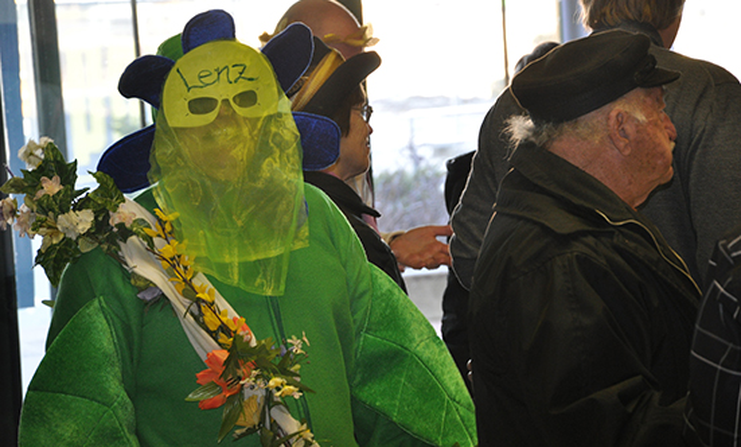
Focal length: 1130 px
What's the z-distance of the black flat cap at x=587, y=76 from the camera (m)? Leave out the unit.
1.885

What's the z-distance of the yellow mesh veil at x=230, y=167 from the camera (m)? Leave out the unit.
1.908

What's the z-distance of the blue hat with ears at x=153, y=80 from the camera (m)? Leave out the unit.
1.951

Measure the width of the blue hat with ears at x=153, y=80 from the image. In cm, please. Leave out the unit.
41.6

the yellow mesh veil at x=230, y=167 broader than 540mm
No.

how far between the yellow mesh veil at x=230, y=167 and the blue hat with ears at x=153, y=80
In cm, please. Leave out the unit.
21.1

